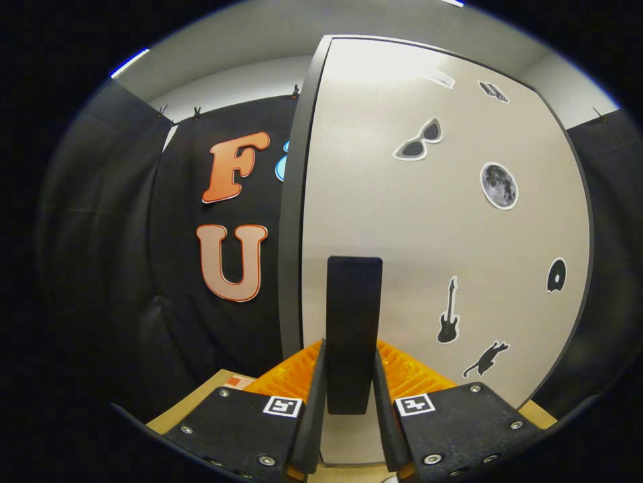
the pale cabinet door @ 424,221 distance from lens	14.6 centimetres
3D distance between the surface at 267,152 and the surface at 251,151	7.9 centimetres
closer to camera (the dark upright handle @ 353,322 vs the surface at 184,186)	the dark upright handle @ 353,322
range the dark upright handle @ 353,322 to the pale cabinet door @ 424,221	9.4 centimetres
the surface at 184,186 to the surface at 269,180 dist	44.8 centimetres
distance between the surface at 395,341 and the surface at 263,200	71.6 centimetres
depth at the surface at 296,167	15.7 centimetres
